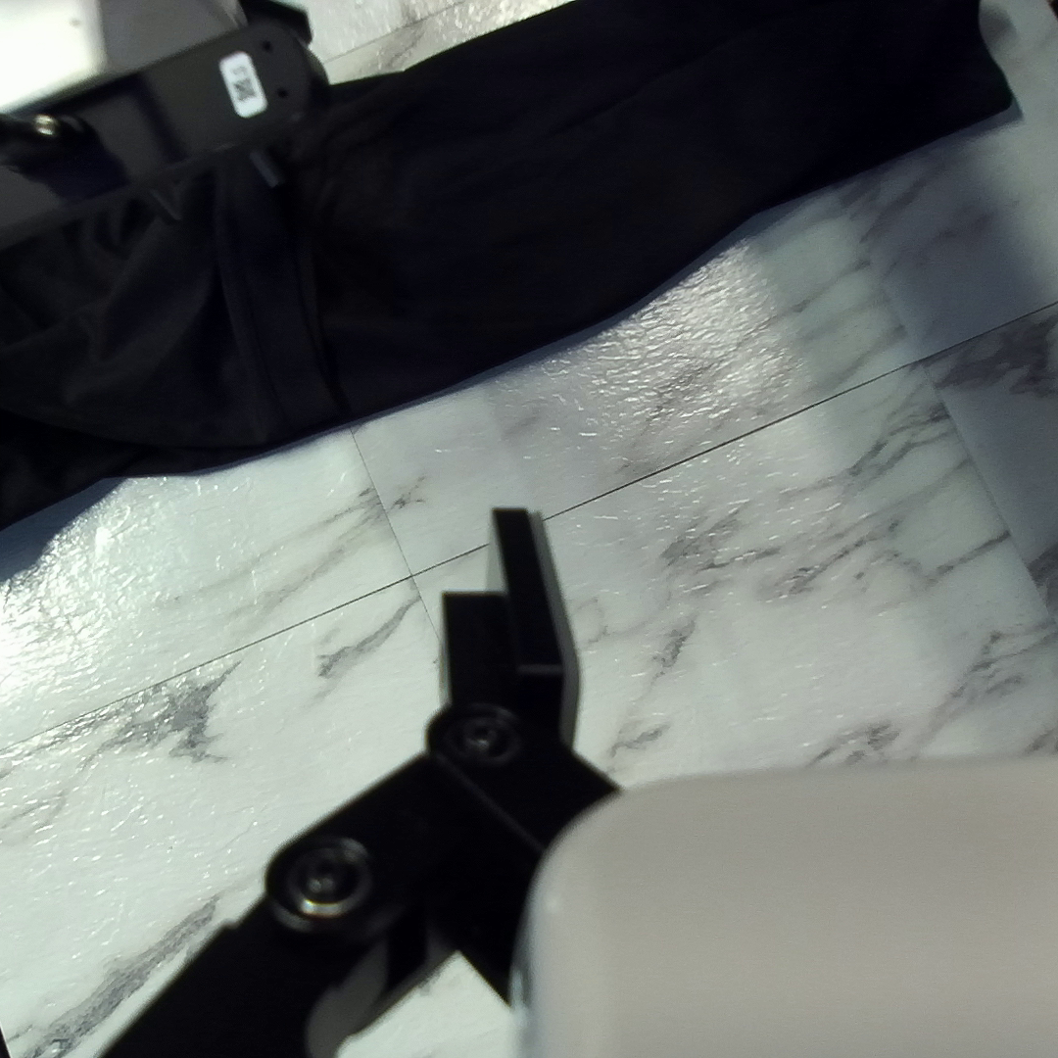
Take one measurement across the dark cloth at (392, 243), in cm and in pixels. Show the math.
True size ~ 19.0 cm
Endpoints: (348, 86), (435, 391)
Apparent size = sqrt((435 - 348)**2 + (391 - 86)**2) = 317 px
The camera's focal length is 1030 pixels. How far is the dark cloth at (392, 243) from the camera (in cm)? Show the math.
Depth = focal length * true size / apparent size = 1030 * 19.0 / 317 = 61.7 cm
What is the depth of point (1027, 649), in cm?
54.8
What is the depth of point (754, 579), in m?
0.565
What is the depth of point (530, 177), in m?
0.591
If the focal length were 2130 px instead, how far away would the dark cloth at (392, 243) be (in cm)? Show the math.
Depth = focal length * true size / apparent size = 2130 * 19.0 / 317 = 127.7 cm
